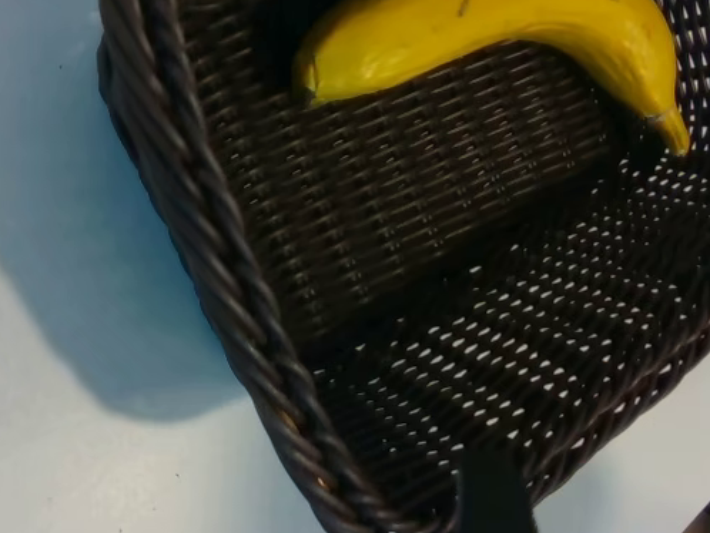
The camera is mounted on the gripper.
In this photo, of pixel [399, 174] and pixel [93, 431], the more distant one is pixel [399, 174].
From the lens, pixel [562, 128] is about 24.8cm away.
Pixel [506, 391] lies at roughly 19.6cm from the camera.
The estimated depth of pixel [193, 7] from the camera is 18.4cm.
From the lens, pixel [151, 267] is about 19.5cm away.
